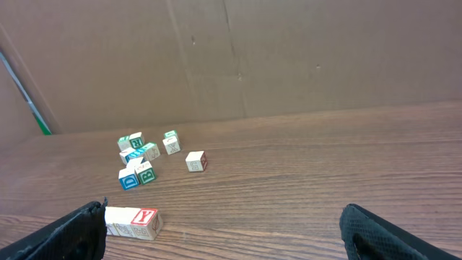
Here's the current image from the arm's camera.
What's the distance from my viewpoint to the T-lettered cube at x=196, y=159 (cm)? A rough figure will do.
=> The camera sees the T-lettered cube at x=196, y=159 at a depth of 45 cm.
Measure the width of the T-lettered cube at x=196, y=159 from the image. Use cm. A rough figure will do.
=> The T-lettered cube at x=196, y=159 has a width of 4 cm.
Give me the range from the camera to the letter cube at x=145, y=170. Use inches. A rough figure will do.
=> The camera is separated from the letter cube at x=145, y=170 by 18 in.
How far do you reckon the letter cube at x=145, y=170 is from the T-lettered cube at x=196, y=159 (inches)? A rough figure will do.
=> From the letter cube at x=145, y=170 to the T-lettered cube at x=196, y=159 it is 4 in.
